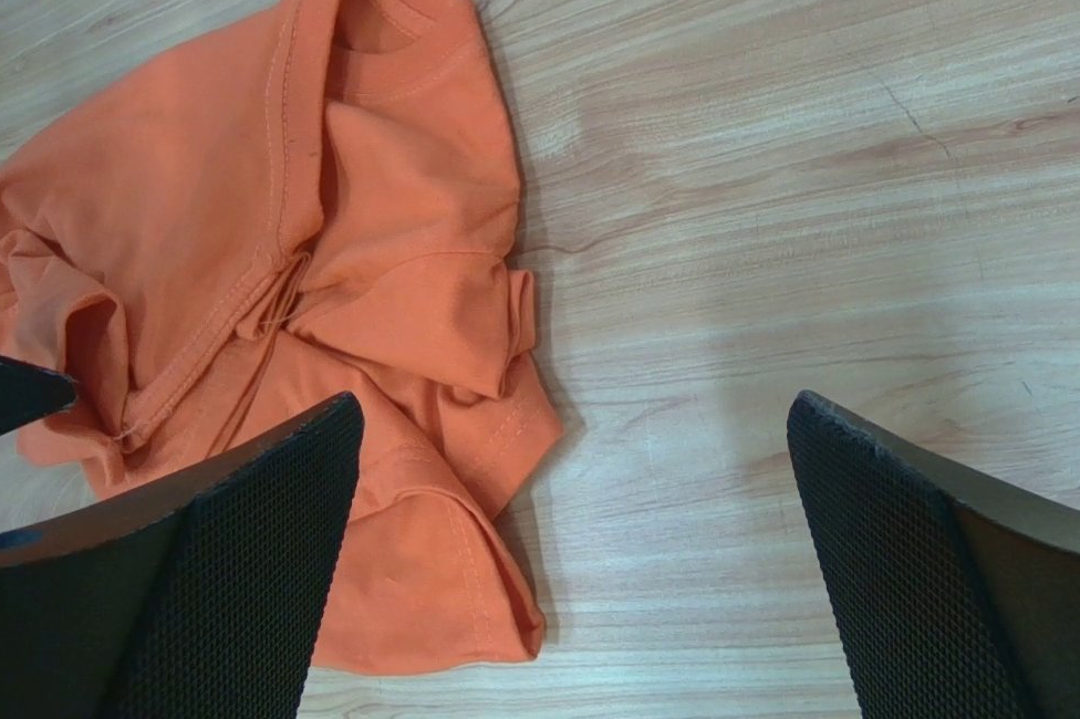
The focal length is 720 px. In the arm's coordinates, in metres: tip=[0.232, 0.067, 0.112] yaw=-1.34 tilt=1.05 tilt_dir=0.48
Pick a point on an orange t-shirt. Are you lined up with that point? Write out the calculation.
Orange t-shirt: at (239, 236)
Going straight down, the gripper lands at: (706, 402)
Offset right in the image ≈ -0.196 m
Offset up in the image ≈ 0.074 m
Image right, in the arm's axes = (cos(yaw), sin(yaw)) = (cos(-1.34), sin(-1.34)) = (0.229, -0.973)
Image up, in the arm's axes = (-sin(yaw), cos(yaw)) = (0.973, 0.229)
Move = offset right × image right + offset up × image up = -0.196 × (0.229, -0.973) + 0.074 × (0.973, 0.229) = (0.027, 0.208) m
Target = tip + move = (0.232, 0.067) + (0.027, 0.208) = (0.259, 0.275) m
Length of the move = √(0.027² + 0.208²) = 0.210 m
Lined up (within 0.02 m)? 0.210 ≥ 0.02, so no
